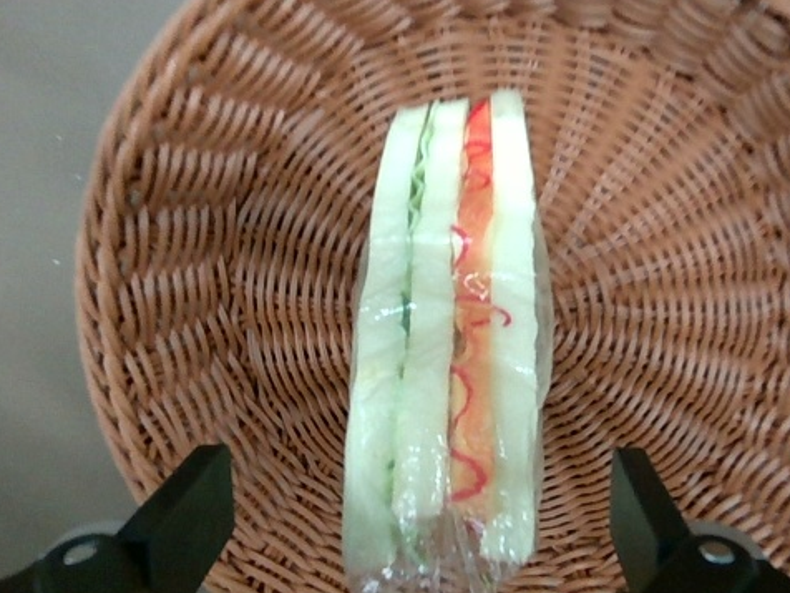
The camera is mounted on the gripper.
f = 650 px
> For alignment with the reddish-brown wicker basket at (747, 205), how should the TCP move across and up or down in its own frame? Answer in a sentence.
Move 117 mm to the right and 55 mm up.
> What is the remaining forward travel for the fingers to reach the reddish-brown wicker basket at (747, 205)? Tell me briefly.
Approx. 92 mm.
